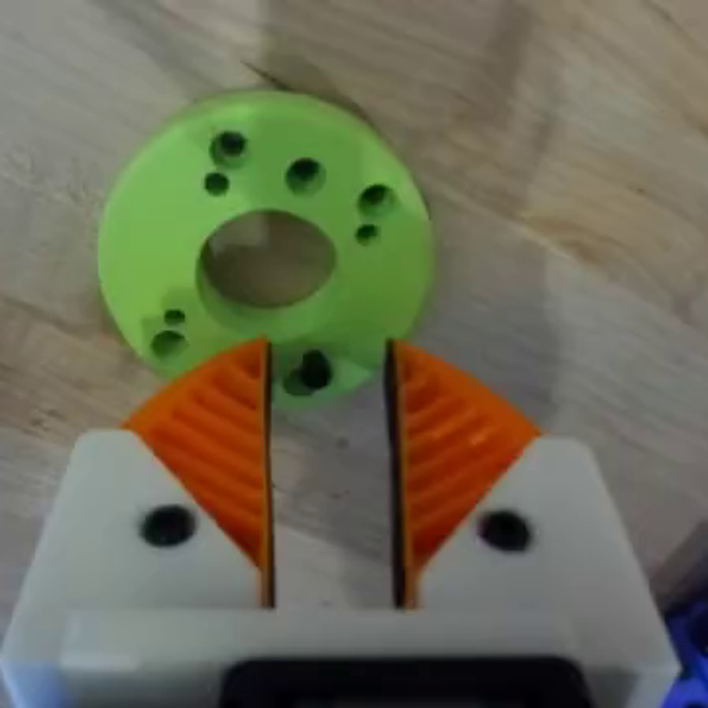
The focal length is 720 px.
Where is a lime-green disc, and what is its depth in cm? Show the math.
Pixel: (264, 150)
Endpoints: (109, 200), (428, 287)
Span in pixels = sqrt((428 - 109)^2 + (287 - 200)^2) = 331 px
True span ≈ 8.4 cm
Distance = focal length * true span / span in pixels = 720 * 8.4 / 331 = 18.3 cm
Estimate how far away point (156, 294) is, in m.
0.188
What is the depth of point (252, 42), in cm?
17.7
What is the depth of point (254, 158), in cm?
17.1
